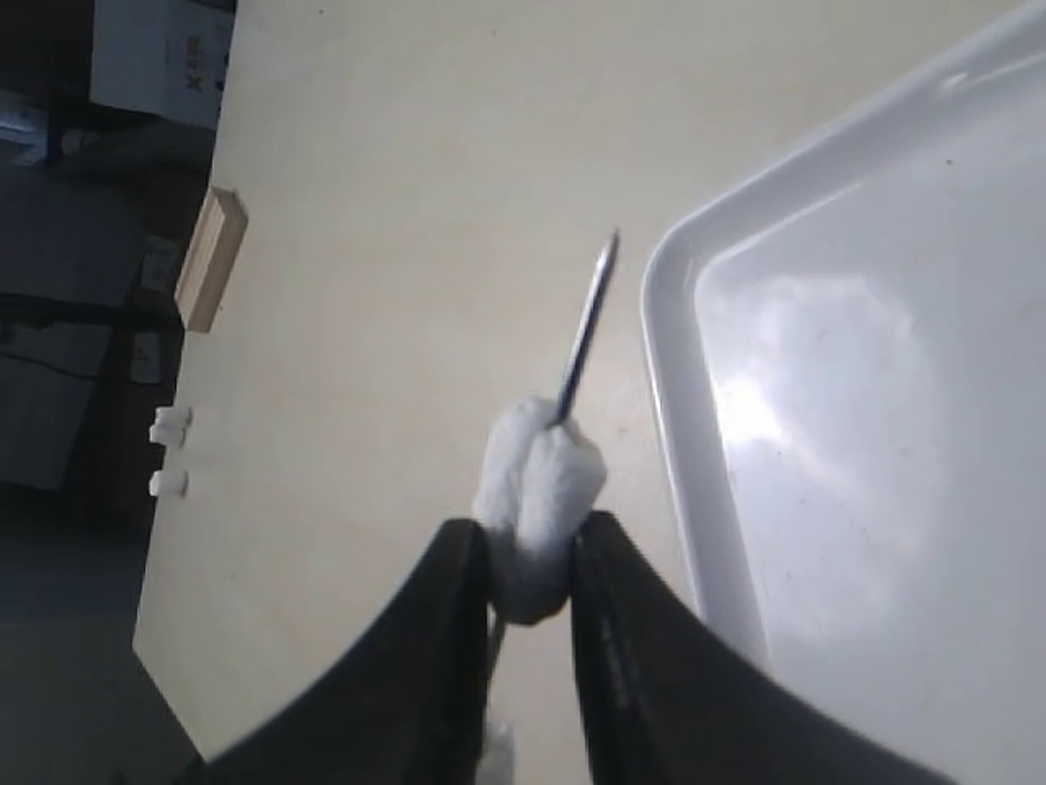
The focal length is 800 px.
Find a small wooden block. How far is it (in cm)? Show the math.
Location: (219, 229)
Edges: (186, 329), (232, 191)
Apparent size = sqrt((232 - 186)**2 + (329 - 191)**2) = 145 px
Physical size ~ 12.4 cm
Distance from the camera = focal length * physical size / apparent size = 800 * 12.4 / 145 = 68.4 cm
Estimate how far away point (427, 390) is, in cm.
41.4
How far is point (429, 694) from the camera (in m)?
0.07
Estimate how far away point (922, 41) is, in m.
0.23
